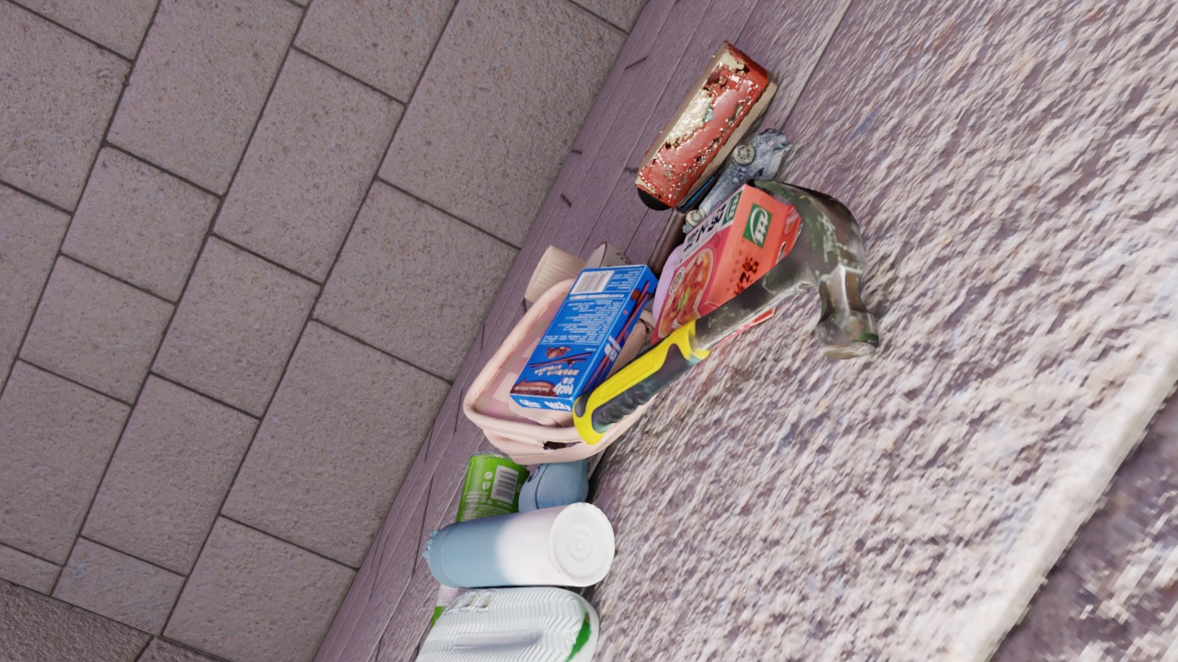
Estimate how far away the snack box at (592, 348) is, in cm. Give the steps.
Edges: (627, 265), (543, 409)
True size across the view: about 15.5 cm
Size in pixels = sqrt((627 - 543)^2 + (409 - 265)^2) = 167 px
Focal length: about 840 px
Distance = focal length * true size / size in pixels = 840 * 15.5 / 167 = 78.0 cm
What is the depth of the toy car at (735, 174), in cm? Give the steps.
Edges: (686, 213), (794, 145)
True size across the view: about 11.0 cm
Size in pixels = sqrt((794 - 686)^2 + (213 - 145)^2) = 128 px
Distance = focal length * true size / size in pixels = 840 * 11.0 / 128 = 72.2 cm
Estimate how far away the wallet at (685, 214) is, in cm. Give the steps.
Edges: (723, 166), (651, 267)
True size across the view: about 12.3 cm
Size in pixels = sqrt((723 - 651)^2 + (267 - 166)^2) = 124 px
Distance = focal length * true size / size in pixels = 840 * 12.3 / 124 = 83.3 cm
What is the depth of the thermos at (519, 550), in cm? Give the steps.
Edges: (424, 547), (614, 545)
True size across the view: about 16.5 cm
Size in pixels = sqrt((614 - 424)^2 + (547 - 545)^2) = 190 px
Distance = focal length * true size / size in pixels = 840 * 16.5 / 190 = 72.9 cm
